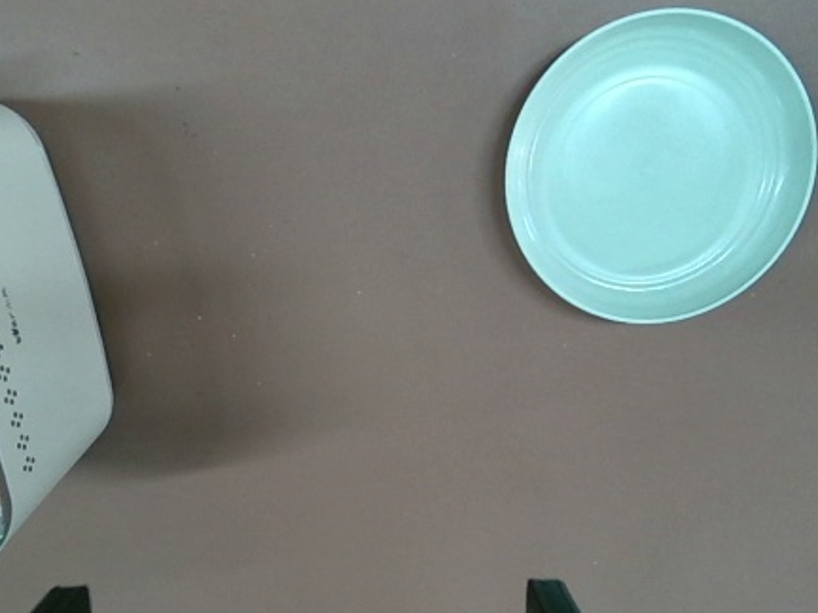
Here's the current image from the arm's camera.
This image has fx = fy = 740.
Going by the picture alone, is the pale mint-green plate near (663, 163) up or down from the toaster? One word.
Up.
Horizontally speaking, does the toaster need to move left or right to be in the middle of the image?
Right.
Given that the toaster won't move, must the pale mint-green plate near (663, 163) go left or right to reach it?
Left.
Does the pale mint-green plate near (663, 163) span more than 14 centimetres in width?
Yes.
